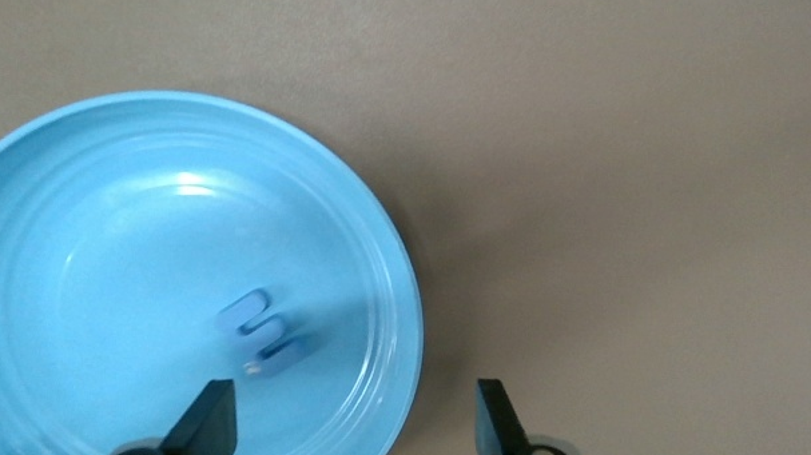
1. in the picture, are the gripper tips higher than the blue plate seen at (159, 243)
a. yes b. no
b
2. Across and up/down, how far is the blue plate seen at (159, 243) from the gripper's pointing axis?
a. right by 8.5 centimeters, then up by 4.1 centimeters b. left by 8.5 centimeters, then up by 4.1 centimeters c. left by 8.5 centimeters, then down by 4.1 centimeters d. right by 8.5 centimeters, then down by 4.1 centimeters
b
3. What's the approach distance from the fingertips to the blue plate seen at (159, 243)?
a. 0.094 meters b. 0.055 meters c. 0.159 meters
b
